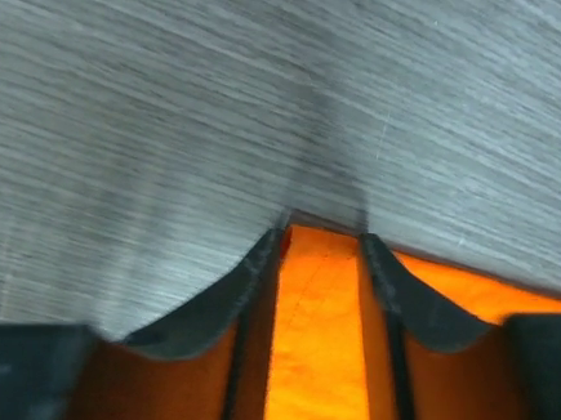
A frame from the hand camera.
<question>How far off is the surface at x=289, y=84 from whoever took this picture?
[A] 27.9cm [B] 12.8cm</question>
<answer>[B]</answer>
<question>What's farther from the viewpoint: the surface at x=107, y=296 or the surface at x=107, y=170?
[A] the surface at x=107, y=170 [B] the surface at x=107, y=296</question>
<answer>[B]</answer>
<question>Range to the surface at x=475, y=312?
[A] 31.2cm [B] 17.3cm</question>
<answer>[B]</answer>
<question>how far away is the surface at x=321, y=14 from the camera in this shot
[A] 32.4cm [B] 23.1cm [C] 11.8cm [D] 16.5cm</question>
<answer>[C]</answer>
<question>Estimate, in the real 3D scene, the distance from the surface at x=107, y=170 to the surface at x=107, y=296.
[A] 1.4cm [B] 8.4cm [C] 2.6cm [D] 4.6cm</question>
<answer>[D]</answer>
<question>please estimate depth for the surface at x=317, y=65
[A] 8.2cm [B] 12.5cm</question>
<answer>[B]</answer>
